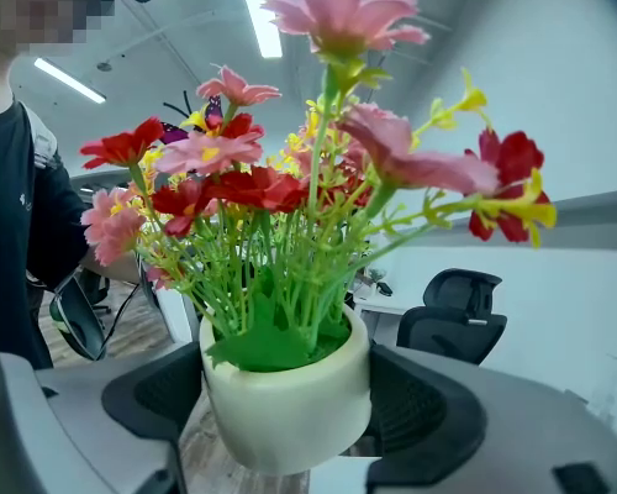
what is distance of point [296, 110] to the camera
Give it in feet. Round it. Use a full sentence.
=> The range from the camera to point [296, 110] is 8 feet.
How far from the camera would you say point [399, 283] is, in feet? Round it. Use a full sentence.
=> Point [399, 283] is at a depth of 7 feet.
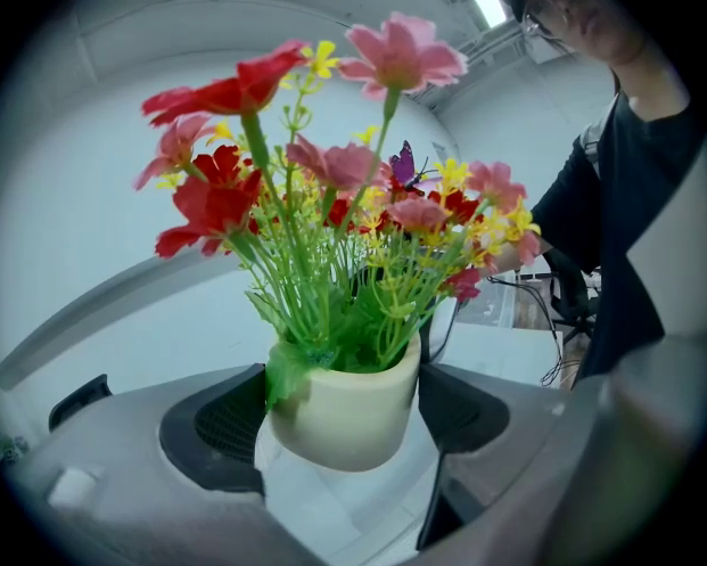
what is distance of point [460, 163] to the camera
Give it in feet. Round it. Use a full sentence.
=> The range from the camera to point [460, 163] is 7 feet.
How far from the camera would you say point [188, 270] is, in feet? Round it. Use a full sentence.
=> Point [188, 270] is at a depth of 2 feet.
